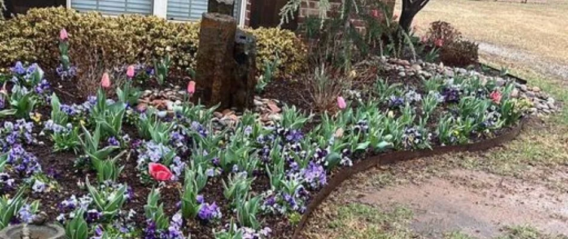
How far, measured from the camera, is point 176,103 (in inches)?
189

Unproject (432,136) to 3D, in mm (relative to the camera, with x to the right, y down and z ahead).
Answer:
(1195, 137, 5195)

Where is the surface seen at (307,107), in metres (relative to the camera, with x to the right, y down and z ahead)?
(0.19, -0.10, 5.38)

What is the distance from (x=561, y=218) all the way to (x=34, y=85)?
12.3 ft

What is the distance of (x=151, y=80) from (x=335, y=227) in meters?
2.52

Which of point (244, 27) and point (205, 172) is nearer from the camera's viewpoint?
point (205, 172)

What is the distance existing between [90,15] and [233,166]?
112 inches

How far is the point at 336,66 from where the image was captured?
6.53m

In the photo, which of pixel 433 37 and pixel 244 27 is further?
pixel 433 37

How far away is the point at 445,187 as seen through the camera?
447cm

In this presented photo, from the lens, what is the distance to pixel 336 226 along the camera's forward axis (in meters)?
3.64

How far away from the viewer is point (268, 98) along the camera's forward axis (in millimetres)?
5496

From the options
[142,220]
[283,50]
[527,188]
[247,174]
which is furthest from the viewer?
[283,50]

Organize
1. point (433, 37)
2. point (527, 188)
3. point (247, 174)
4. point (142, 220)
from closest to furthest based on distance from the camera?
1. point (142, 220)
2. point (247, 174)
3. point (527, 188)
4. point (433, 37)

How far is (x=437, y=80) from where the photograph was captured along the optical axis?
6438 millimetres

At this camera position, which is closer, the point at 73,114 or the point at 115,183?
the point at 115,183

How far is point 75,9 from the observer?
22.2 ft

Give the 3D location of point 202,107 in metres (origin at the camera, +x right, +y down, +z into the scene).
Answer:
(-0.58, -0.08, 4.61)

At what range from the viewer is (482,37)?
13570 mm

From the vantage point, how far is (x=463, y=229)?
12.4ft

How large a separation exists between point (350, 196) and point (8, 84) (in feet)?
8.74

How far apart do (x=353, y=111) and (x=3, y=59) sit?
2823 mm

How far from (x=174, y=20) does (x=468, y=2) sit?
16.9 m
